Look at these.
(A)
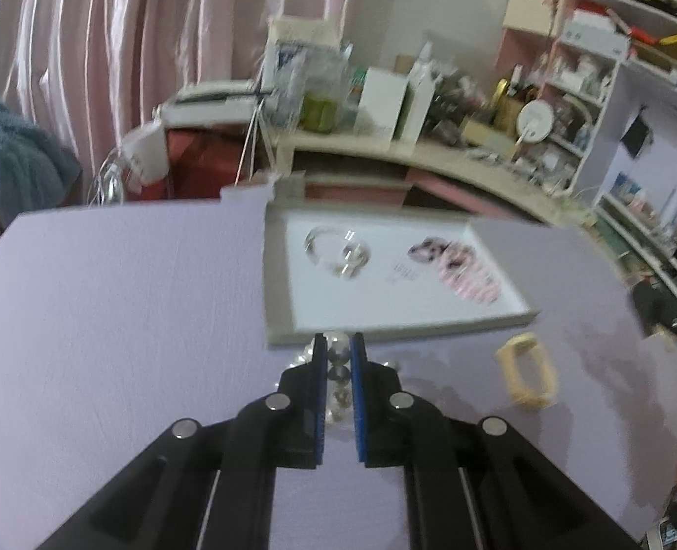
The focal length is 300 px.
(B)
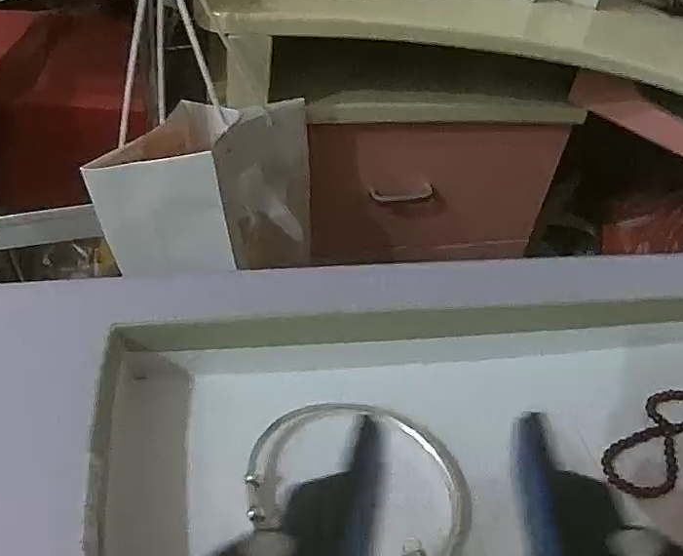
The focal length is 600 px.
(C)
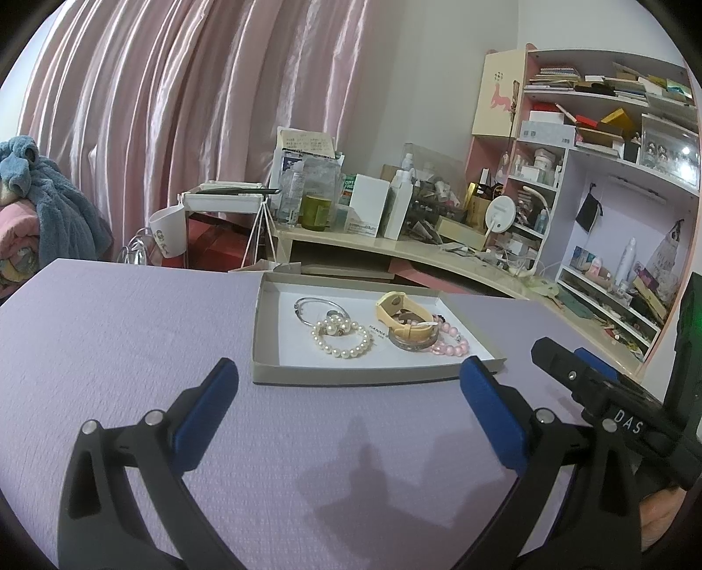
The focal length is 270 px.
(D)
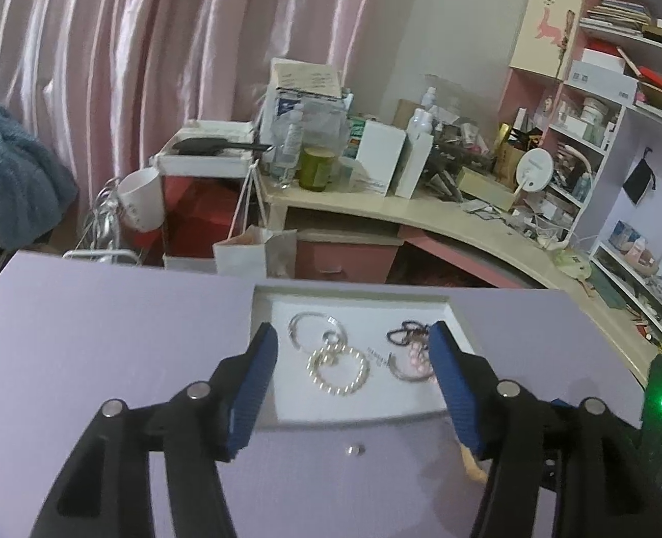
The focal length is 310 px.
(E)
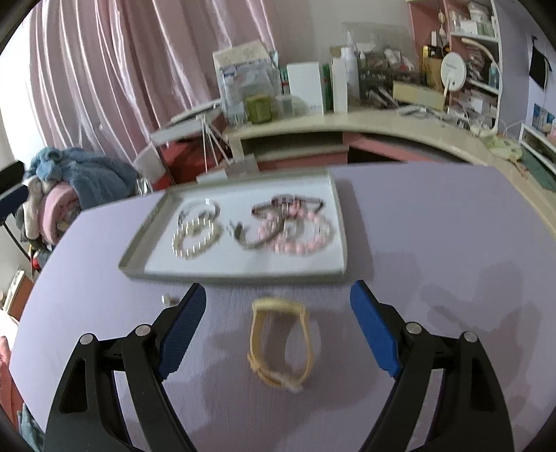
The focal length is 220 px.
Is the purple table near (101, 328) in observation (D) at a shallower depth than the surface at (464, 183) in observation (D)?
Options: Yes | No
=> Yes
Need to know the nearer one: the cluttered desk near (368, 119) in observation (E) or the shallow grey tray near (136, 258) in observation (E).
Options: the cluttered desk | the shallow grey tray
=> the shallow grey tray
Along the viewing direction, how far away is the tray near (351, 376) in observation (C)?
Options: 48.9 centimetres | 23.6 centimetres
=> 23.6 centimetres
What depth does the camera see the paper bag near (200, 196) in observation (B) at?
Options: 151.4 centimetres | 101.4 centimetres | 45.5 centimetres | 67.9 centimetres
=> 45.5 centimetres
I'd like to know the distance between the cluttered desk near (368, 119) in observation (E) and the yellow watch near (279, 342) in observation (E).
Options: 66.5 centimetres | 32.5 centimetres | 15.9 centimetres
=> 66.5 centimetres
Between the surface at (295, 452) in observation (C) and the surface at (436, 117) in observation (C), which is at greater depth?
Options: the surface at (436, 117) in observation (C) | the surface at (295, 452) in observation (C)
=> the surface at (436, 117) in observation (C)
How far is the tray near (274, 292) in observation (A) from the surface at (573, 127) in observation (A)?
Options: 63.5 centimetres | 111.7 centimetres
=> 111.7 centimetres
